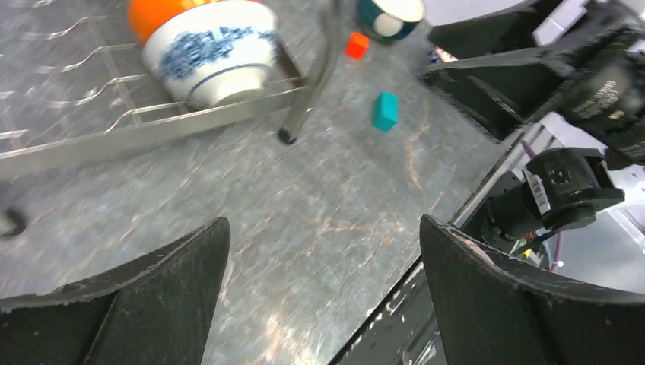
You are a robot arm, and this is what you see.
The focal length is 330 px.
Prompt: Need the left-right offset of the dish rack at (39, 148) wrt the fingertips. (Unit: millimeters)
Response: 192 mm left

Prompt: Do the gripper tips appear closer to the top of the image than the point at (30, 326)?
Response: yes

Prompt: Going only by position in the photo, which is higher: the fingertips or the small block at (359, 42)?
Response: the small block at (359, 42)

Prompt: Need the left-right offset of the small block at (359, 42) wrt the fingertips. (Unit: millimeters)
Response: 53 mm right

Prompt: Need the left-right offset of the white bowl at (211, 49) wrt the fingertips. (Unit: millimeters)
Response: 85 mm left

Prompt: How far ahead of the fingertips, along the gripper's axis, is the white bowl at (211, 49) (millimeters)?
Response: 157 mm

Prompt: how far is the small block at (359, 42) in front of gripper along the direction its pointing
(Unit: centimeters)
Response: 39.8 cm

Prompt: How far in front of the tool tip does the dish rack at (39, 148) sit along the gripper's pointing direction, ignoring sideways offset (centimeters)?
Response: 7.8 cm

